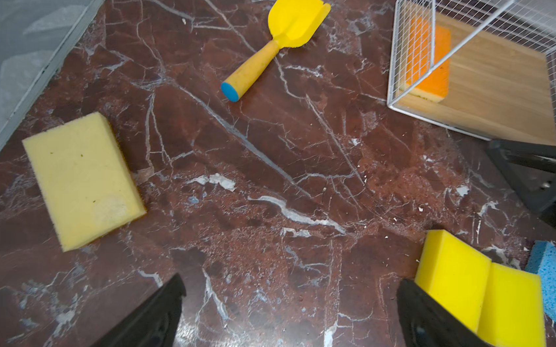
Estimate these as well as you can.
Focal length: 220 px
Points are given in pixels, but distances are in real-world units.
Euclidean pixel x=551, y=29–pixel x=491, y=208 ... 430 millimetres
pixel x=93, y=284-pixel x=330, y=50 closer to camera ... Pixel x=93, y=284
pixel x=443, y=240 distance from viewpoint ... 263 millimetres
pixel x=255, y=305 depth from viewpoint ... 247 millimetres
pixel x=292, y=33 range from camera ... 310 millimetres
pixel x=551, y=29 distance to camera ... 422 millimetres
range to pixel x=491, y=208 ... 311 millimetres
pixel x=93, y=284 to pixel x=443, y=240 dist ... 388 millimetres
